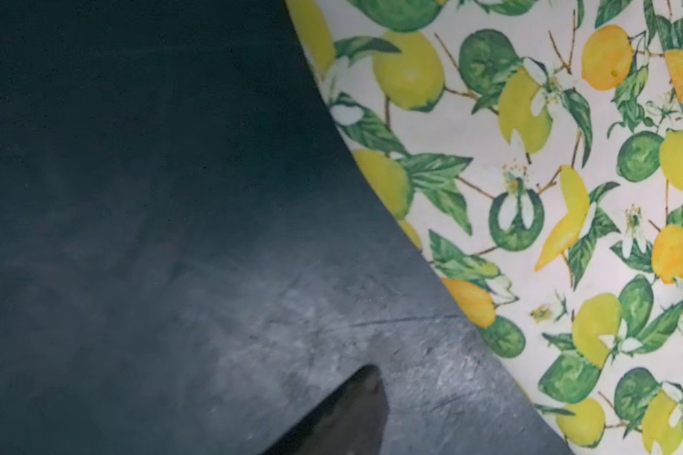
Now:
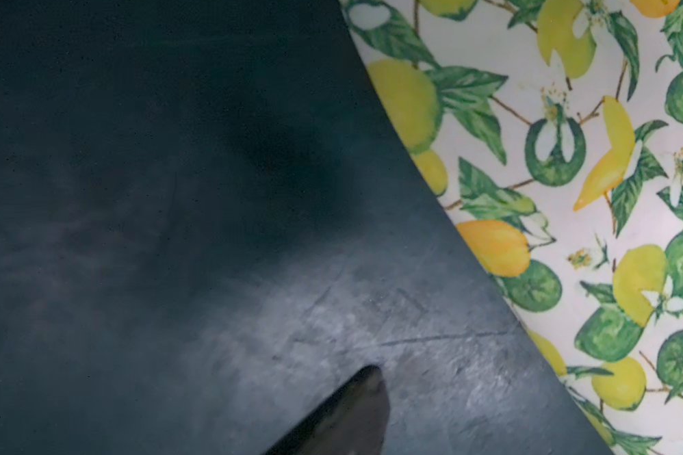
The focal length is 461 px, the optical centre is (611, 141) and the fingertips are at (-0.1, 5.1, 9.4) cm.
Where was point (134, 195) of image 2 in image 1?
[117, 188]
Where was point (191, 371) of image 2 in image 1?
[172, 349]
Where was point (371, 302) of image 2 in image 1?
[341, 286]
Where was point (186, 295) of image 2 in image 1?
[167, 280]
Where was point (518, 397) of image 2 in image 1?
[488, 376]
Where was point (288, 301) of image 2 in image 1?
[263, 285]
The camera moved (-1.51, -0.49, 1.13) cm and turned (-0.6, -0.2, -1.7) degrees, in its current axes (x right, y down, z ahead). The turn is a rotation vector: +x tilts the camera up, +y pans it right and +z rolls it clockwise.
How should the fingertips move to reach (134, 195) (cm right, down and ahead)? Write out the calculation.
Match in image 1: (117, 188)
Lens distortion: small
With the camera's turn undone = (117, 188) rotated by (0.6, 0.2, 1.7) degrees = (120, 168)
Parallax in y = 168 − 195 = -27 px
Pixels from centre = 168 − 141 = 27 px
Depth = (focal length × move down − pixels from centre × move ahead) ÷ parallax = (461 × (-0.49) − 27 × 1.13) ÷ (-27) = (-225.89 − 30.51) ÷ (-27) = -256.4 ÷ (-27) = 9.5 cm
Right of the camera = (x − centre x) × depth ÷ focal length = (134 − 611) × 9.5 ÷ 461 = -9.8 cm
Down from the camera = (y − centre y) × depth ÷ focal length = (195 − 141) × 9.5 ÷ 461 = 1.1 cm
From the fingertips = (right, down, depth) − fingertips = (-9.8, 1.1, 9.5) − (-0.1, 5.1, 9.4) = (-9.7, -4.0, 0.1) cm
If I closed now, would that point be between the fingertips? no
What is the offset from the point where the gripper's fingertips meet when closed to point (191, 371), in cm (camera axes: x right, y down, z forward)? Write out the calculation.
Match in image 1: (172, 349)
Lens distortion: small
With the camera's turn undone = (172, 349) rotated by (0.6, 0.2, 1.7) degrees = (171, 330)
Parallax in y = 330 − 371 = -41 px
Pixels from centre = 330 − 141 = 189 px
Depth = (focal length × move down − pixels from centre × move ahead) ÷ parallax = (461 × (-0.49) − 189 × 1.13) ÷ (-41) = (-225.89 − 213.57) ÷ (-41) = -439.46 ÷ (-41) = 10.7 cm
Right of the camera ≈ -9.8 cm
Down from the camera ≈ 5.0 cm
From the fingertips = (right, down, depth) − fingertips = (-9.8, 5.0, 10.7) − (-0.1, 5.1, 9.4) = (-9.7, -0.1, 1.3) cm
If I closed now, would that point be between the fingertips? no
